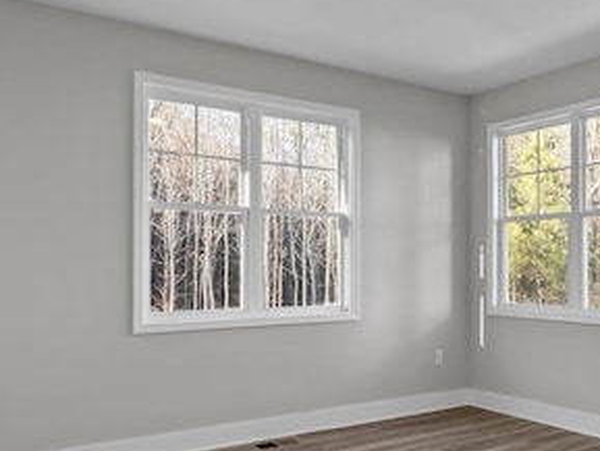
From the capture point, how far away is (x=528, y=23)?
398cm

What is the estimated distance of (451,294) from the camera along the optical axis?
552 cm

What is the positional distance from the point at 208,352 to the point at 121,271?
0.78 meters

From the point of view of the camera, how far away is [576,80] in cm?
468

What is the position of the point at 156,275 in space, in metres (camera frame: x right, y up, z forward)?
(-0.90, -0.33, 4.35)

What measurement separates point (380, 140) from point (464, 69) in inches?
33.2

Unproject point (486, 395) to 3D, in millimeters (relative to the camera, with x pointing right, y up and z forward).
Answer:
(1598, -1449, 5347)

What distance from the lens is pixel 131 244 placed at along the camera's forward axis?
421 centimetres

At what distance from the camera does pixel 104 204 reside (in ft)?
13.6

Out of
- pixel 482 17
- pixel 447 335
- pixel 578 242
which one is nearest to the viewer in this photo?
pixel 482 17

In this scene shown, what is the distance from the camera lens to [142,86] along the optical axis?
4286 millimetres

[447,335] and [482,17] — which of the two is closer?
[482,17]

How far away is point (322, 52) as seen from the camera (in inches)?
185

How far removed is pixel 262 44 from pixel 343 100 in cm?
81

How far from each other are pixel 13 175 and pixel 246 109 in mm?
1561

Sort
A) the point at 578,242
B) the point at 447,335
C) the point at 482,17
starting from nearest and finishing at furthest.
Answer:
the point at 482,17 < the point at 578,242 < the point at 447,335

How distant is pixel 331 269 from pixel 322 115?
1172mm

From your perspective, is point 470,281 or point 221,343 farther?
point 470,281

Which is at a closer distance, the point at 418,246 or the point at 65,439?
the point at 65,439

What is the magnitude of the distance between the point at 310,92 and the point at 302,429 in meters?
2.46

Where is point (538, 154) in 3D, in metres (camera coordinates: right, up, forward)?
(1.93, 0.57, 5.07)

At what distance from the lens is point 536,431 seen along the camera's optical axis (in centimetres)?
452

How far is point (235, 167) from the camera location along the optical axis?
4675 millimetres
